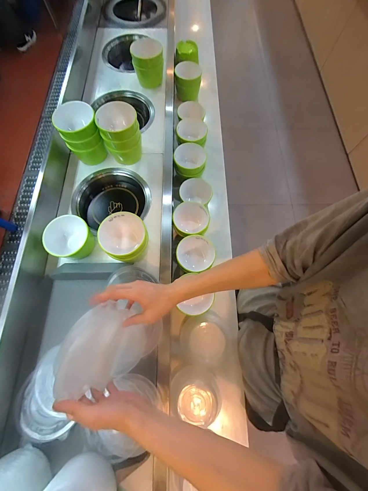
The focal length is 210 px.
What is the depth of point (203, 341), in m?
0.536
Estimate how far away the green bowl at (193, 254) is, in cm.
62.1
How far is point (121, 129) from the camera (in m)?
0.579
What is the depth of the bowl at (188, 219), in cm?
66.0
